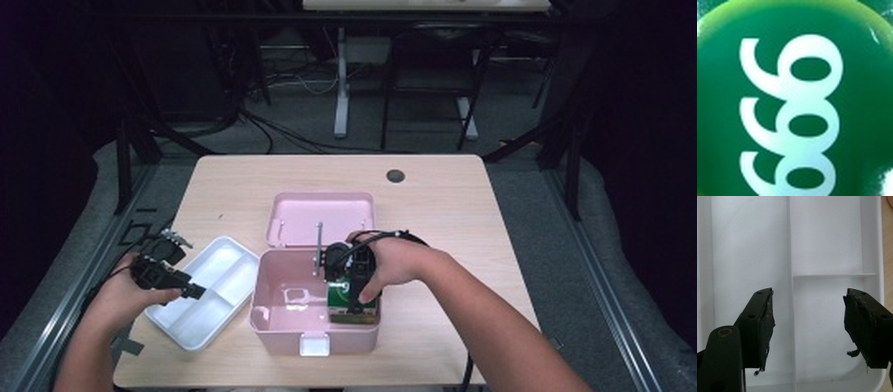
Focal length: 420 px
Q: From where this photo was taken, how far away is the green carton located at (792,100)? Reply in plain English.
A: Looks like 0.075 m.
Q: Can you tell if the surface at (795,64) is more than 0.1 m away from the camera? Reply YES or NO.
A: NO.
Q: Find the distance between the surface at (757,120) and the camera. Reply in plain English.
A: Looks like 0.075 m.
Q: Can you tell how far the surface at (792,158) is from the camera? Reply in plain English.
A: Somewhere near 0.078 m.
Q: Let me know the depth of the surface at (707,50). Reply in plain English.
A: It's 0.071 m away.
